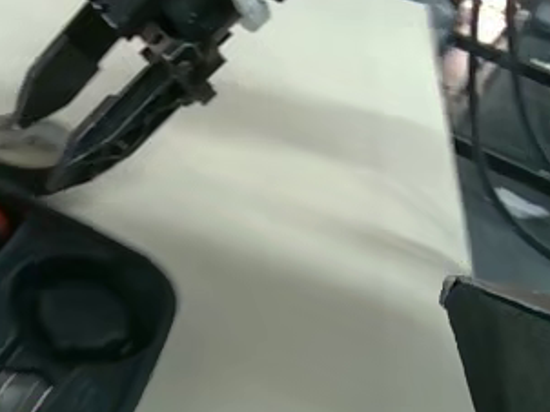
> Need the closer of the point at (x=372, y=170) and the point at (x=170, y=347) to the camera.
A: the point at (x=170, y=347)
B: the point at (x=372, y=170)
A
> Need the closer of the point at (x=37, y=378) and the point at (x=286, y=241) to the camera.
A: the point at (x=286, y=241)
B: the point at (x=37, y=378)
B
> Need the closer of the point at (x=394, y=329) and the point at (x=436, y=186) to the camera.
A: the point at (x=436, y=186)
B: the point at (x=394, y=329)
B
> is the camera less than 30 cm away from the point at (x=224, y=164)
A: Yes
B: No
B
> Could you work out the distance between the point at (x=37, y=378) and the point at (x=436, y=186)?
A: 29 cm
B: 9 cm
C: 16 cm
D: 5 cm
A
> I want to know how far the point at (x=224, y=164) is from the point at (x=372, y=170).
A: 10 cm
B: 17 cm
A
